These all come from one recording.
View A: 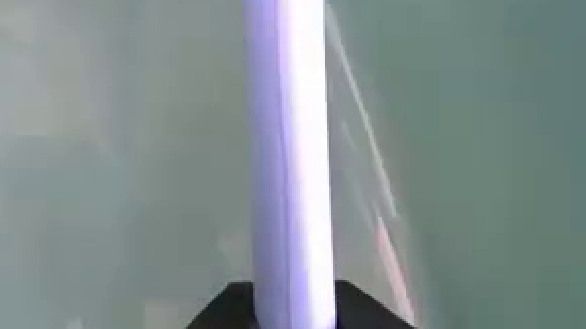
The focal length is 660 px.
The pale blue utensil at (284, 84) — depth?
about 9.0 cm

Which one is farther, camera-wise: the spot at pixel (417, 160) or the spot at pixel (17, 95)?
the spot at pixel (417, 160)

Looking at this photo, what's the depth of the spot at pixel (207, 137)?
about 19.6 cm

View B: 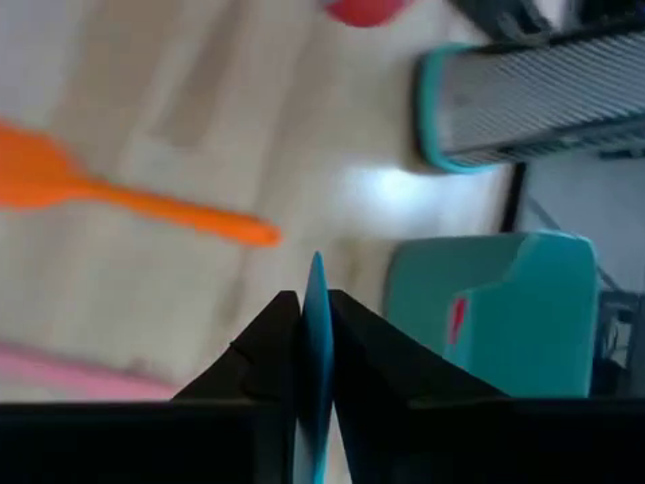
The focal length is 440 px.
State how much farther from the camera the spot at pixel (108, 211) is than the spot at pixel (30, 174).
about 3.1 cm

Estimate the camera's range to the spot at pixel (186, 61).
about 26.0 cm

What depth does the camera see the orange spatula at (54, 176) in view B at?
about 21.1 cm

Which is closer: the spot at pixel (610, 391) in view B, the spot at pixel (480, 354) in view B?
the spot at pixel (480, 354) in view B

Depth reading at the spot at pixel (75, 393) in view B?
about 22.7 cm

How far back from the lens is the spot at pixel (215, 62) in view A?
about 19.8 cm

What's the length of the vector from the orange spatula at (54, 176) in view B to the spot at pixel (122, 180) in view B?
about 3.6 cm

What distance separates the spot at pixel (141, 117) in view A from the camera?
about 19.0 cm

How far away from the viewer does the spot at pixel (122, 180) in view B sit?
about 23.8 cm

